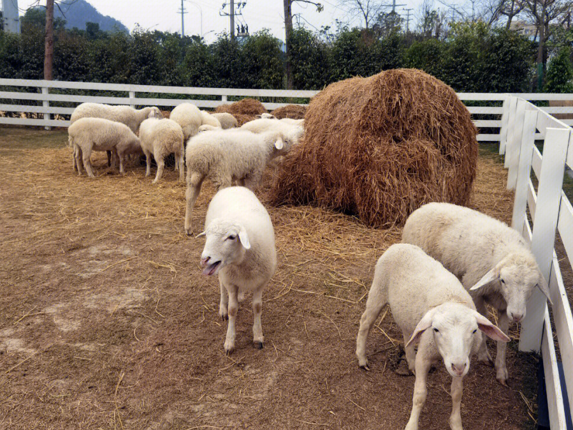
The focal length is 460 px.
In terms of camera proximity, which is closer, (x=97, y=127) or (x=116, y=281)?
(x=116, y=281)

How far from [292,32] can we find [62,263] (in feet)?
48.6

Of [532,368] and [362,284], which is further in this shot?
[362,284]

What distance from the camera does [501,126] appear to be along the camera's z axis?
1183 centimetres

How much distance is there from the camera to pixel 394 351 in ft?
11.5

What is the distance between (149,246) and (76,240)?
881mm

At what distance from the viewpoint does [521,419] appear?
275 cm

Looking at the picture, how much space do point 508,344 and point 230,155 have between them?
3.99 meters

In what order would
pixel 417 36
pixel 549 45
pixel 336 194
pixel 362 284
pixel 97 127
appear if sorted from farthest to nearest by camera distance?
pixel 417 36, pixel 549 45, pixel 97 127, pixel 336 194, pixel 362 284

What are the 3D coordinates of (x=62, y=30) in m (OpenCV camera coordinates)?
(-9.32, -7.70, 19.55)

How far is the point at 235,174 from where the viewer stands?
6254mm

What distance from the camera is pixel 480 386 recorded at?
10.0 feet

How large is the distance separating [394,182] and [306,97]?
9.25 m

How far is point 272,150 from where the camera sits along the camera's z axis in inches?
272

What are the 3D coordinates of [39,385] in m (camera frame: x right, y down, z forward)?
(-1.59, 1.09, 3.05)

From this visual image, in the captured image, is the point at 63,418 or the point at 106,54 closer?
the point at 63,418

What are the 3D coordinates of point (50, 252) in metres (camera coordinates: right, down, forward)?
(-2.59, 0.41, 5.19)

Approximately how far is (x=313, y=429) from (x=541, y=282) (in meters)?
1.68

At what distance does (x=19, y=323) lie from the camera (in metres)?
3.78

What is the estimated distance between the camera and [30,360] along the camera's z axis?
131 inches

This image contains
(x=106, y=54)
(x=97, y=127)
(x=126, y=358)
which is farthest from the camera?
(x=106, y=54)

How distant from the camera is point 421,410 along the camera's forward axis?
2.82m

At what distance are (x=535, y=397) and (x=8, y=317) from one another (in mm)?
3967
